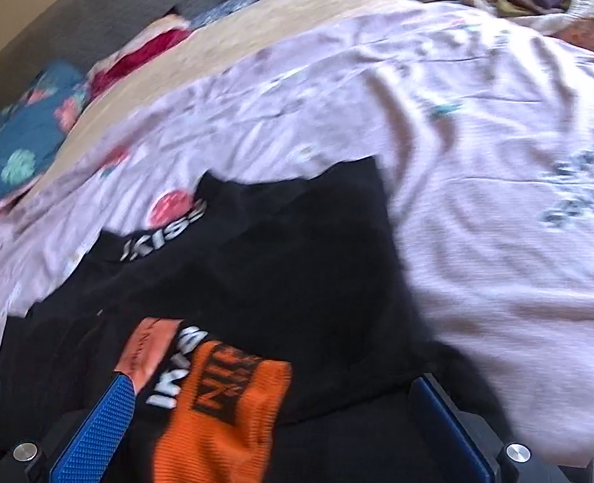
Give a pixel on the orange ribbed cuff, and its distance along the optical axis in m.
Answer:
(227, 439), 0.154 m

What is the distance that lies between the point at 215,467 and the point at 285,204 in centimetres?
18.7

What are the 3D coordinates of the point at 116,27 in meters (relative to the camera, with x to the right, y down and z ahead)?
(-0.903, -1.157, 1.443)

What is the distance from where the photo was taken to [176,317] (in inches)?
9.18

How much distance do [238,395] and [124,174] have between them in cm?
41.1

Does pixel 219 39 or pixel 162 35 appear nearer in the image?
pixel 219 39

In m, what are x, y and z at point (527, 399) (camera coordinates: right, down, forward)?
(0.106, 0.067, 0.124)

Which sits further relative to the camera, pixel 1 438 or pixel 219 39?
pixel 219 39

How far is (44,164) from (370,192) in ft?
3.353

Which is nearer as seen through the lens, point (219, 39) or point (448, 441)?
point (448, 441)

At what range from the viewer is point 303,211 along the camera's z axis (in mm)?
252

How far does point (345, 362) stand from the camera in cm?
16.9

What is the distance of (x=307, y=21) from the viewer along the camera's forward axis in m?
0.748

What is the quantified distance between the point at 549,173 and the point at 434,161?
92mm

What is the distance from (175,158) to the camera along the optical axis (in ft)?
1.398

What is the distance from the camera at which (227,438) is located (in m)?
0.155

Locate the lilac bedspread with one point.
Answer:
(535, 161)

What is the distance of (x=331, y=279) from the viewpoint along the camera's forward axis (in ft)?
0.670

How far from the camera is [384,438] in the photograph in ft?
0.447
